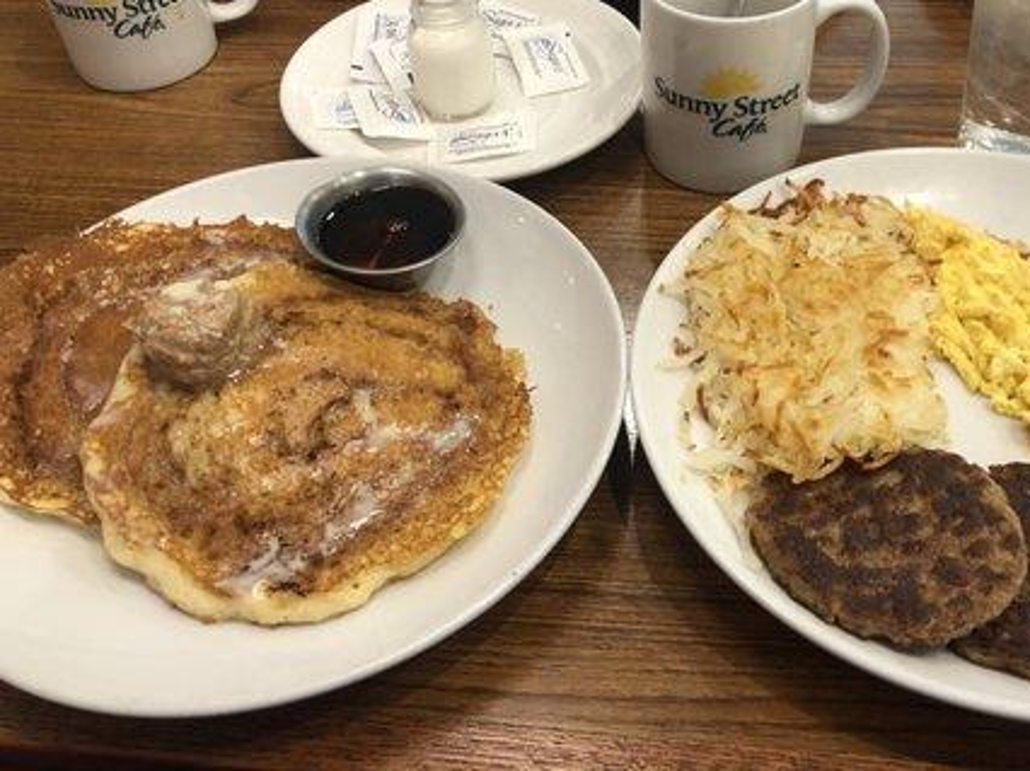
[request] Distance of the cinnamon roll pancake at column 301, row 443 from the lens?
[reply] 0.564 m
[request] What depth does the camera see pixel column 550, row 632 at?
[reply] 0.551 m
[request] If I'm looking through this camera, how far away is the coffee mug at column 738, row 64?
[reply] 0.662 m
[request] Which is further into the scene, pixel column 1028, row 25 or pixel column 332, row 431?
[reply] Pixel column 1028, row 25
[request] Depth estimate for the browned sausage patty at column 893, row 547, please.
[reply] 0.530 m
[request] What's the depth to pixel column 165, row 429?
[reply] 0.566 m
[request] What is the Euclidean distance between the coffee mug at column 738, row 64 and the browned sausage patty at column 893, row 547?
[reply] 0.231 m
